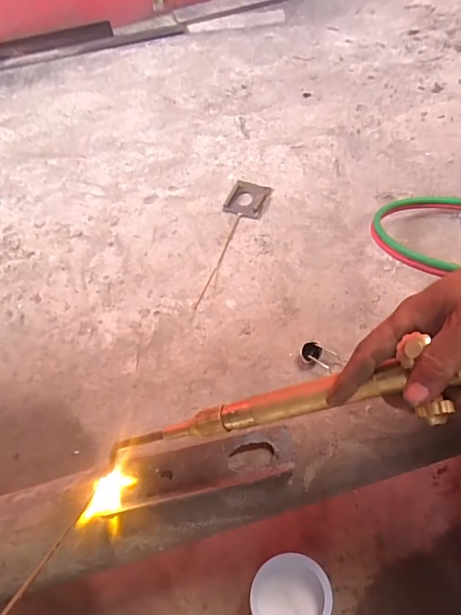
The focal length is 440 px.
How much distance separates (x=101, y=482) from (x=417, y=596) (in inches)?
17.98

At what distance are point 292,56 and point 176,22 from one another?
0.390 metres

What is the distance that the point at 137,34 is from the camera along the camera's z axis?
56.60 inches

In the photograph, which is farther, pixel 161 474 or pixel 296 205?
pixel 296 205

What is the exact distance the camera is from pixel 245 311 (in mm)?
841

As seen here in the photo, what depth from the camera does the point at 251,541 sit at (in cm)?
59.5

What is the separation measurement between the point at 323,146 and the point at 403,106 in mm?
246

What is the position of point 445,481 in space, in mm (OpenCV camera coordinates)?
(331, 270, 612)

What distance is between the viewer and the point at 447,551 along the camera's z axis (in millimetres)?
558

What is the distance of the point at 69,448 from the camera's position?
0.729 metres

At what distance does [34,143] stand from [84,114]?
14.7 cm

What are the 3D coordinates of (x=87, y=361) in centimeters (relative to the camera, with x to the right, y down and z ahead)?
(-26.0, 10.9, 82.8)

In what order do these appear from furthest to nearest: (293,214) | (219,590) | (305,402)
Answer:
(293,214) > (219,590) > (305,402)

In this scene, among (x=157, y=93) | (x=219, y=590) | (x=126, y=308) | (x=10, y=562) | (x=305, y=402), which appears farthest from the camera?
(x=157, y=93)

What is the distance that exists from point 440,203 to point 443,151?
196 millimetres

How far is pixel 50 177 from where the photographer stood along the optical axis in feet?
3.712

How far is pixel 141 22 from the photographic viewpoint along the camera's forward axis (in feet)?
4.776

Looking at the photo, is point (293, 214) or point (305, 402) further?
point (293, 214)

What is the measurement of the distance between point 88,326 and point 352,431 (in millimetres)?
586

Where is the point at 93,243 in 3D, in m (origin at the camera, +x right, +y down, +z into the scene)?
(-0.285, -0.125, 0.988)

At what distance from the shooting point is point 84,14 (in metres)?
1.418

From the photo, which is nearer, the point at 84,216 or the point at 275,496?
the point at 275,496

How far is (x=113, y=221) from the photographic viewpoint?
1.023m
